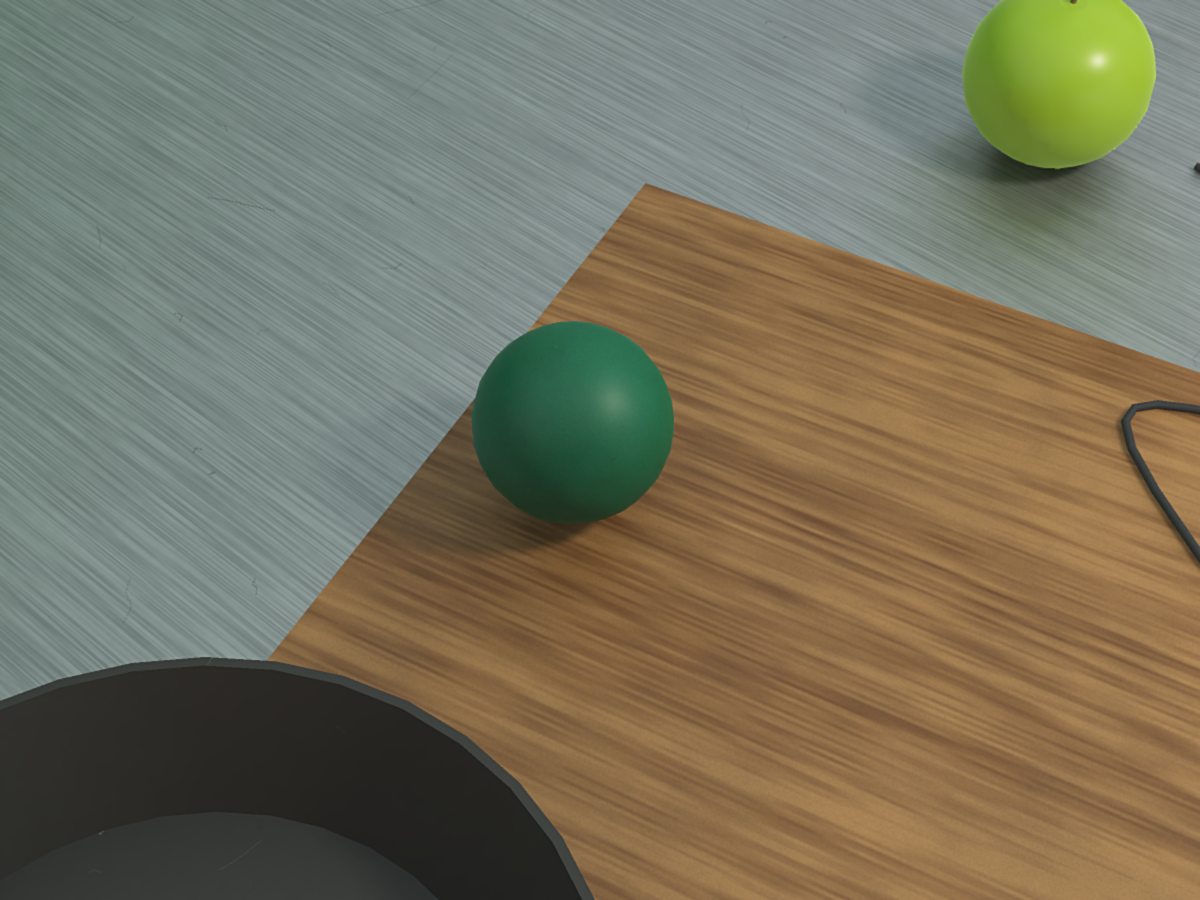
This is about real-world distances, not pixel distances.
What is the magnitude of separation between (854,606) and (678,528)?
0.214 ft

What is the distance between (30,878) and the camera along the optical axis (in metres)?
0.53

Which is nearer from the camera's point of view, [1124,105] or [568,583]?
[568,583]

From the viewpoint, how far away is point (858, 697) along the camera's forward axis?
22.72 inches

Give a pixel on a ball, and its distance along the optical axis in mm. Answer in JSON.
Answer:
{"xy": [572, 422], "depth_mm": 576}

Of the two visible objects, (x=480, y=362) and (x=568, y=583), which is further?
(x=480, y=362)

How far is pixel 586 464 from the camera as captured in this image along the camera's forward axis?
58.0cm

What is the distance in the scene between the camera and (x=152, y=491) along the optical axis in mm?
637

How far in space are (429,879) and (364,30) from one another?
41.9 centimetres

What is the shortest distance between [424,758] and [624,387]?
0.14 meters

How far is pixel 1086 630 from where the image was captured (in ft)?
1.95

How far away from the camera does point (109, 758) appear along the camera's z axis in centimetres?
53.8

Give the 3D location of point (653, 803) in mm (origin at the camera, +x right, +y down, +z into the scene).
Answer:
(16, 106, 553)

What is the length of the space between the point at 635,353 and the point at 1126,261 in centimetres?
22.4

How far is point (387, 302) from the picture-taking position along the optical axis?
69.7 cm

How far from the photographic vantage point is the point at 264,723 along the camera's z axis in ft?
1.76

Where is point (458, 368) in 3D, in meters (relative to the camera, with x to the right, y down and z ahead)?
(-0.051, -0.030, 0.674)

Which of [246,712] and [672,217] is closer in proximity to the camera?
[246,712]
